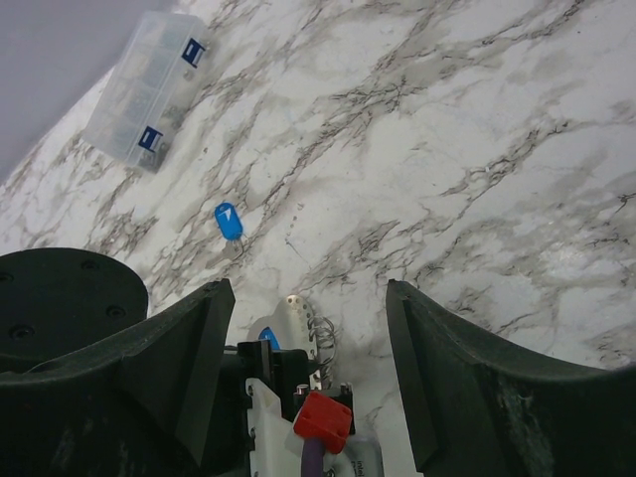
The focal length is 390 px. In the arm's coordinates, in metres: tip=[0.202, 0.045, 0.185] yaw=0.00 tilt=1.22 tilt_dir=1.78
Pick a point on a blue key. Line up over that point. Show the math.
Blue key: pixel (226, 216)
Spot straight below the gripper: (431, 325)
Gap right in the image ≈ -0.205 m
Gap up in the image ≈ 0.124 m
Image right, in the arm's axes = (cos(yaw), sin(yaw)) = (cos(0.00), sin(0.00)) = (1.000, 0.000)
Image up, in the arm's axes = (-sin(yaw), cos(yaw)) = (0.000, 1.000)
Move = gap right × image right + gap up × image up = -0.205 × (1.000, 0.000) + 0.124 × (0.000, 1.000) = (-0.205, 0.124) m
New position = tip + move = (0.202, 0.045) + (-0.205, 0.124) = (-0.003, 0.169) m
Distance to move = √((-0.205)² + 0.124²) = 0.240 m
Lined up before the move (within 0.02 m)? 0.240 ≥ 0.02, so no
